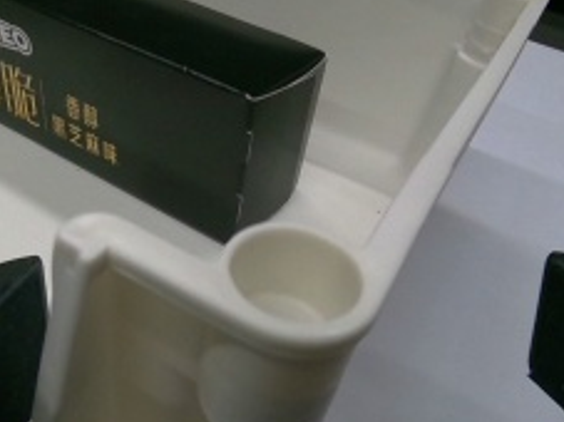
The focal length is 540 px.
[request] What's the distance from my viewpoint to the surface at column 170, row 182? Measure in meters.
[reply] 0.178 m
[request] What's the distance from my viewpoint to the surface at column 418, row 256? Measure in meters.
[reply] 0.202 m
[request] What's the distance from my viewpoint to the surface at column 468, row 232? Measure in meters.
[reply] 0.221 m
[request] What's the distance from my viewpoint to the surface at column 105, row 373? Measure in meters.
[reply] 0.083 m
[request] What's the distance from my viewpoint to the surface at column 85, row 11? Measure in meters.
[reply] 0.173 m
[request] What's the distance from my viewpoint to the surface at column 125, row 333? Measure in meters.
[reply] 0.076 m
